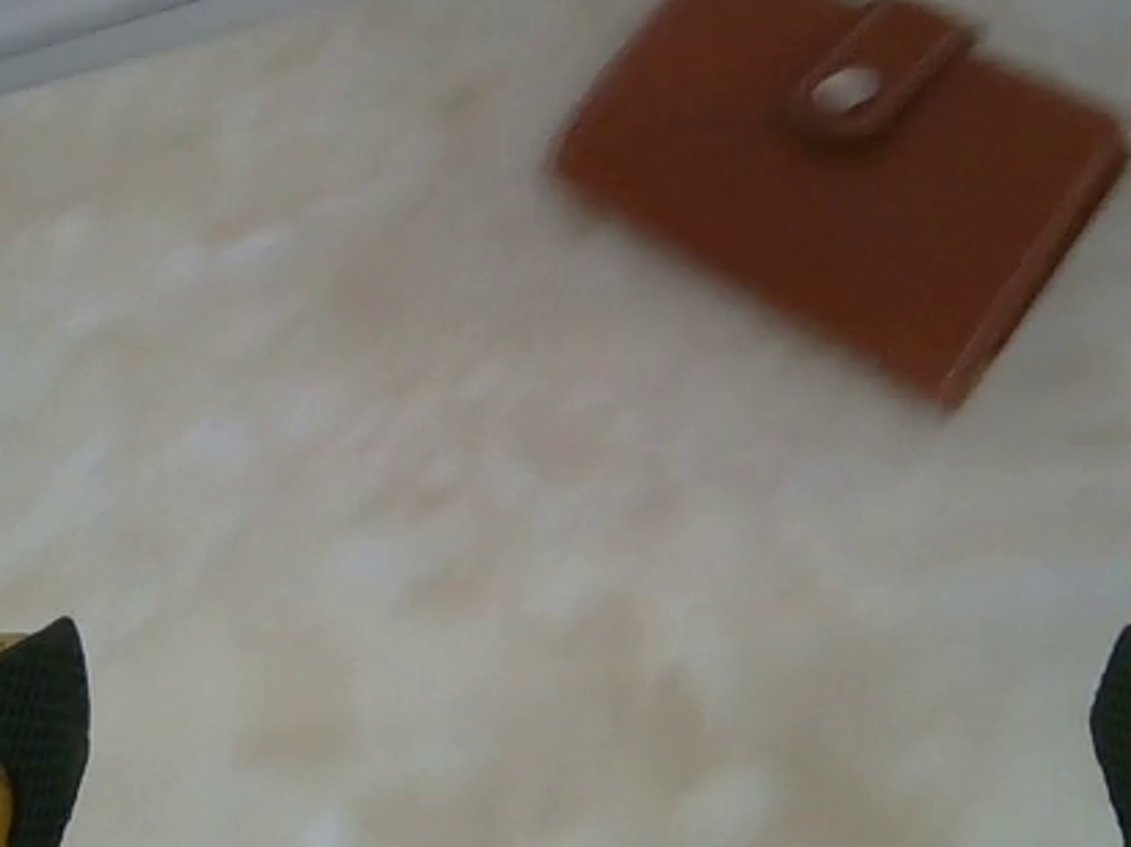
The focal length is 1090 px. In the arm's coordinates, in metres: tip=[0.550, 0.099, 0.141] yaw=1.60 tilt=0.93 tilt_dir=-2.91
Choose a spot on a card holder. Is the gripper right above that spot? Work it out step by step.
Card holder: pixel (829, 171)
Spot straight below the gripper: (754, 749)
Gap right in the image ≈ 0.026 m
Gap up in the image ≈ 0.111 m
Image right, in the arm's axes = (cos(yaw), sin(yaw)) = (cos(1.60), sin(1.60)) = (-0.029, 1.000)
Image up, in the arm's axes = (-sin(yaw), cos(yaw)) = (-1.000, -0.029)
Move = gap right · image right + gap up · image up = 0.026 · (-0.029, 1.000) + 0.111 · (-1.000, -0.029) = (-0.112, 0.023) m
Target = tip + move = (0.550, 0.099) + (-0.112, 0.023) = (0.438, 0.122) m
Length of the move = √((-0.112)² + 0.023²) = 0.114 m
Lined up (within 0.02 m)? 0.114 ≥ 0.02, so no
